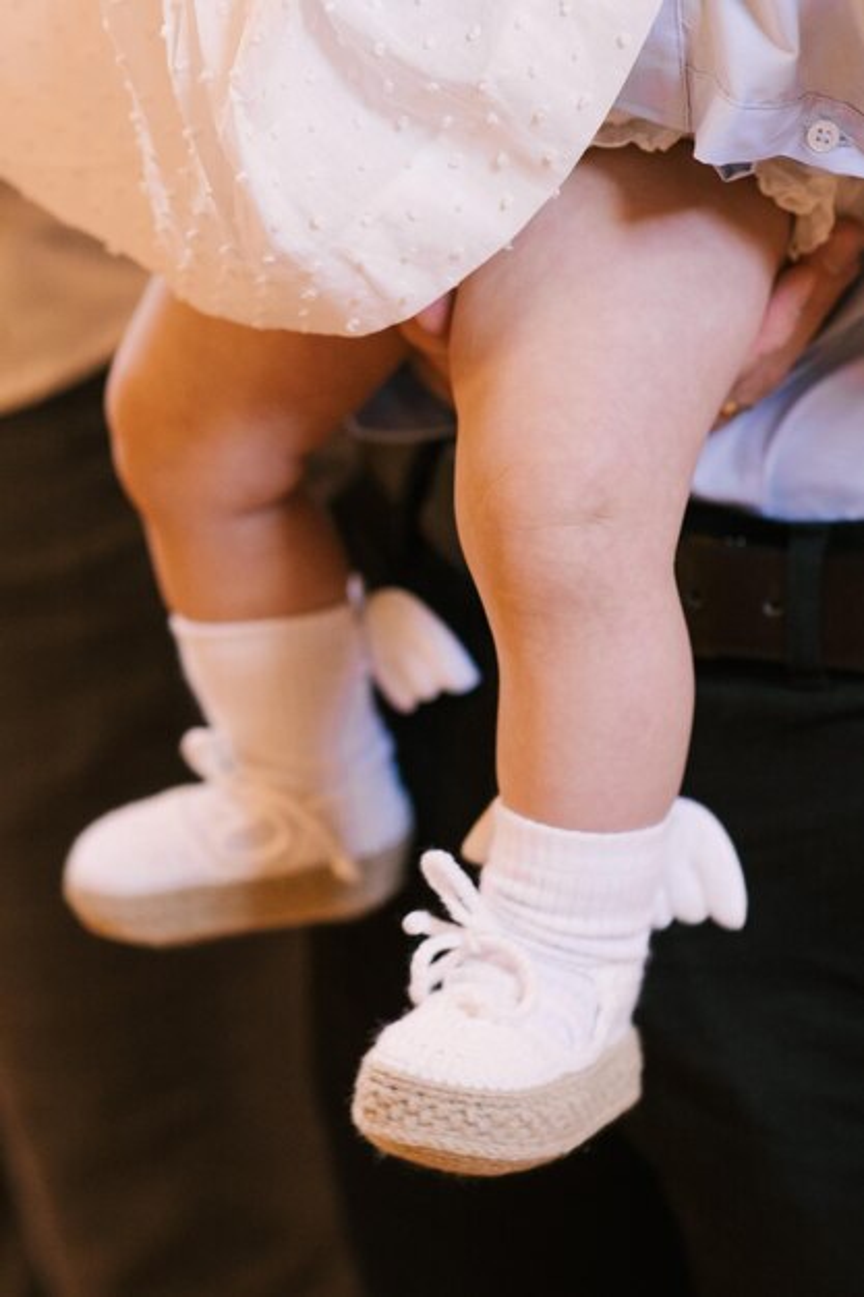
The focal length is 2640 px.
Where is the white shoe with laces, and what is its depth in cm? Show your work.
Location: (527, 1020)
Edge pixels: (382, 1148), (726, 842)
Size in the image = sqrt((726 - 382)^2 + (1148 - 842)^2) = 460 px
Physical size ≈ 12.8 cm
Depth = focal length * physical size / size in the image = 2640 * 12.8 / 460 = 73.5 cm
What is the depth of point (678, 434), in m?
0.72
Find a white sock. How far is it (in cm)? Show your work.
Location: (301, 713)
Edge pixels: (177, 616), (402, 827)
Size in the image = sqrt((402 - 177)^2 + (827 - 616)^2) = 308 px
Physical size ≈ 10.5 cm
Depth = focal length * physical size / size in the image = 2640 * 10.5 / 308 = 90.0 cm
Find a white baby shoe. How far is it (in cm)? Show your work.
Location: (276, 780)
Edge pixels: (131, 941), (425, 606)
Size in the image = sqrt((425 - 131)^2 + (941 - 606)^2) = 446 px
Physical size ≈ 15.3 cm
Depth = focal length * physical size / size in the image = 2640 * 15.3 / 446 = 90.6 cm
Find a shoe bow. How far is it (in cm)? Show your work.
Location: (467, 947)
Edge pixels: (421, 860), (508, 1016)
Size in the image = sqrt((508 - 421)^2 + (1016 - 860)^2) = 179 px
Physical size ≈ 5.0 cm
Depth = focal length * physical size / size in the image = 2640 * 5.0 / 179 = 73.7 cm
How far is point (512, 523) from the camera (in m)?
0.71
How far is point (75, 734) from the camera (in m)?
1.15
